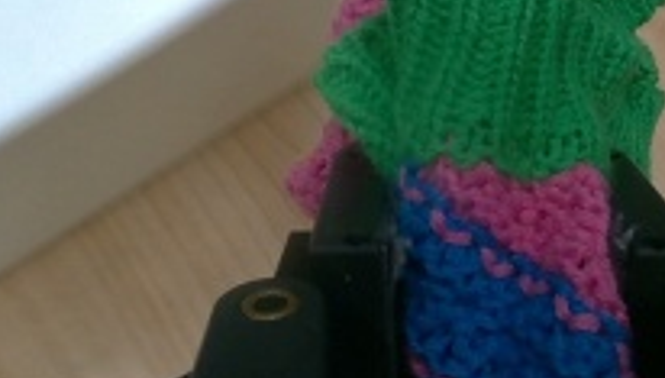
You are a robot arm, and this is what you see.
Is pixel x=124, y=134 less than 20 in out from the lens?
Yes
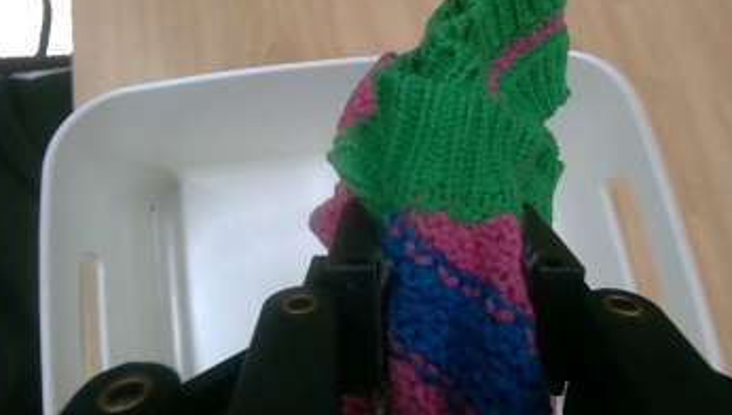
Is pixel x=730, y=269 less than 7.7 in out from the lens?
No
